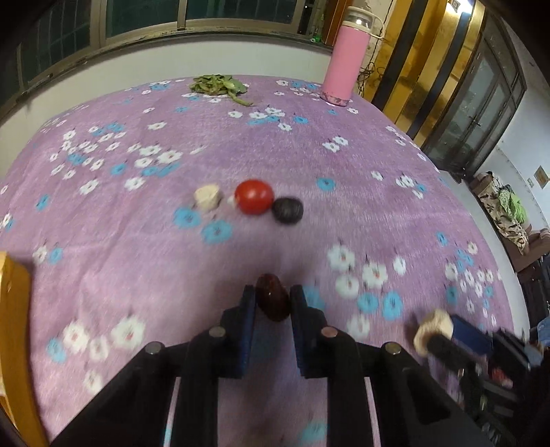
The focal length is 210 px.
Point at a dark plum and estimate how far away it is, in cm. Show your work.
Location: (288, 210)
Endpoints: (271, 210), (303, 210)
Span in the image = 303 − 271 = 32 px
Real span ≈ 2.5 cm
Distance from the camera = focal length × real span ÷ span in the image = 210 × 2.5 ÷ 32 = 16.4 cm
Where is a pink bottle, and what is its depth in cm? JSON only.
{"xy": [347, 62], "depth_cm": 28.6}
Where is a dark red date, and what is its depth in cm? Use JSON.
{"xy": [272, 302], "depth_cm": 11.1}
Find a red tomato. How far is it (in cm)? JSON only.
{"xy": [254, 197], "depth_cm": 15.3}
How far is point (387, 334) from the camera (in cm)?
13.5
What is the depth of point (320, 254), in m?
0.164
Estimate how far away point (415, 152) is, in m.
0.316
